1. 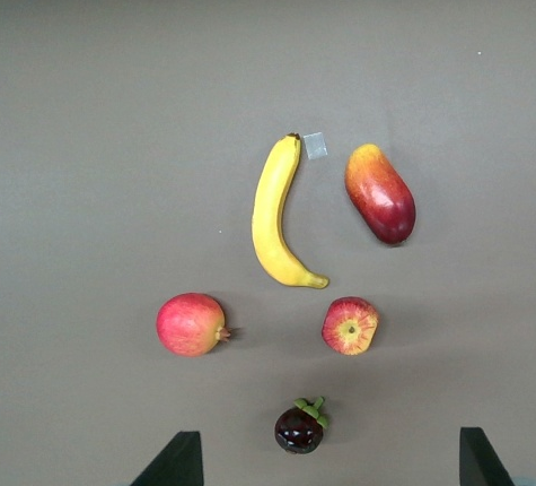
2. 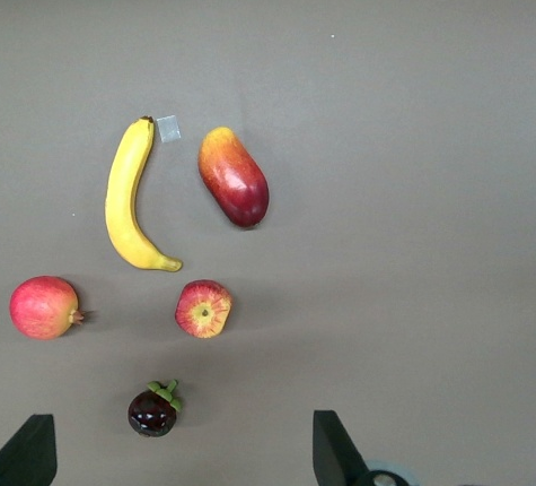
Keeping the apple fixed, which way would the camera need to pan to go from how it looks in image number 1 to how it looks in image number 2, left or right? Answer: right
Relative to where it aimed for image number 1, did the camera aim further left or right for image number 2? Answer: right
